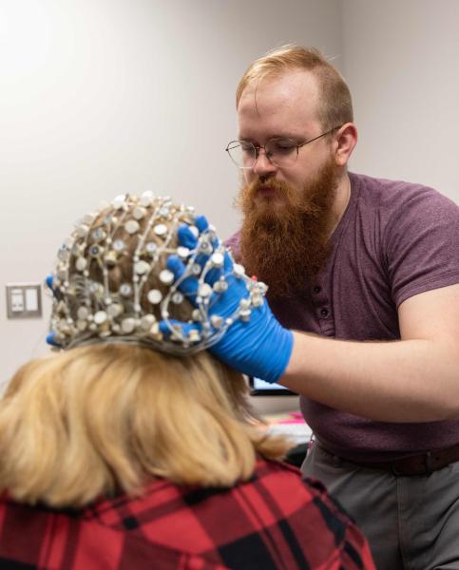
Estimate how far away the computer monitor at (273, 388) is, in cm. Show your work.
Edges: (248, 381), (293, 393)
Actual size ≈ 17.6 cm
Size in the image = √((293 − 248)² + (393 − 381)²) = 47 px
Focal length ≈ 700 px
Depth = focal length × actual size / size in the image = 700 × 17.6 / 47 = 262.1 cm
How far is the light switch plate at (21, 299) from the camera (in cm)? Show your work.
Edges: (5, 302), (41, 302)
Actual size ≈ 12.4 cm
Size in the image = 41 − 5 = 36 px
Depth = focal length × actual size / size in the image = 700 × 12.4 / 36 = 241.1 cm
